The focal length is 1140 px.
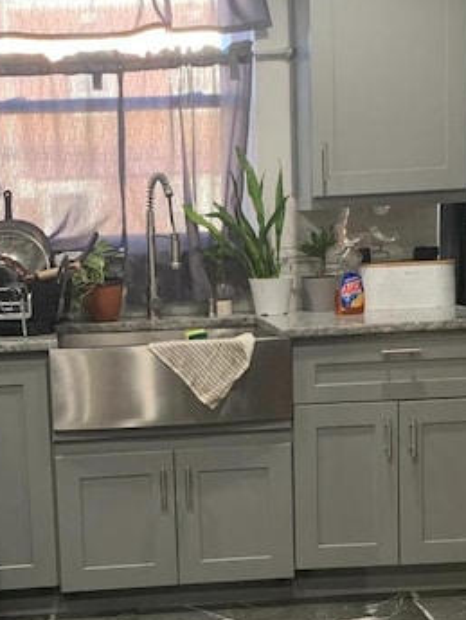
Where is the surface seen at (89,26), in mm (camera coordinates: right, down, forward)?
(-505, -986, 4046)

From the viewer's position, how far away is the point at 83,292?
388 cm

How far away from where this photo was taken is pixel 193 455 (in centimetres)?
351

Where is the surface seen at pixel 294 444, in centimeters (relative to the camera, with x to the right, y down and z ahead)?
(19, 42, 357)

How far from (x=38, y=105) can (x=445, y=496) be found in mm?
1936

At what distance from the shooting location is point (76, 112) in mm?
4067

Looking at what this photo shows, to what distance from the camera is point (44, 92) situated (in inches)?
159

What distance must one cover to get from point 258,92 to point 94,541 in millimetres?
1727

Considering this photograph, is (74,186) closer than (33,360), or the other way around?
(33,360)

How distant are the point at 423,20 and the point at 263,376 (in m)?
1.33

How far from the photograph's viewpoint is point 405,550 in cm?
365

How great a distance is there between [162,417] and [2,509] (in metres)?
0.58

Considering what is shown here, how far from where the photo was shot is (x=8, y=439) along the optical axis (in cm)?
344

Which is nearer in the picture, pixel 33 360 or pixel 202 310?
pixel 33 360

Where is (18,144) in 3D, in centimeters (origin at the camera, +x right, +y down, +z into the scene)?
(-76, -58, 405)

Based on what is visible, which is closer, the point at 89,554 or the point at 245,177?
the point at 89,554

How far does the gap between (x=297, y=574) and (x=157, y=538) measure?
0.49m

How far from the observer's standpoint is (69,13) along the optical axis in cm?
403

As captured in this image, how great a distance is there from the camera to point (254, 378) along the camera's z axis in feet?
11.4

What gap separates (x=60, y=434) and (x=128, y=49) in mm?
1445

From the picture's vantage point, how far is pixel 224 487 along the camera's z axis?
3.54 m
